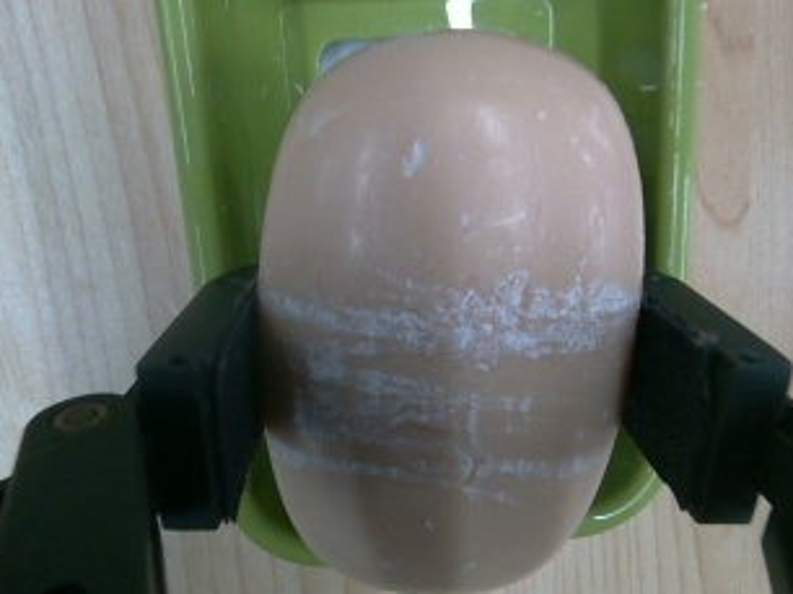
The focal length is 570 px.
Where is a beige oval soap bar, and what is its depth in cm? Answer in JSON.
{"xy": [454, 232], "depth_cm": 6.3}
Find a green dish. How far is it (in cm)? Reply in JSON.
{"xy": [252, 29], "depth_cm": 10.3}
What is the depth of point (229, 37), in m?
0.10
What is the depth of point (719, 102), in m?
0.14
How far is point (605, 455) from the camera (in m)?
0.08
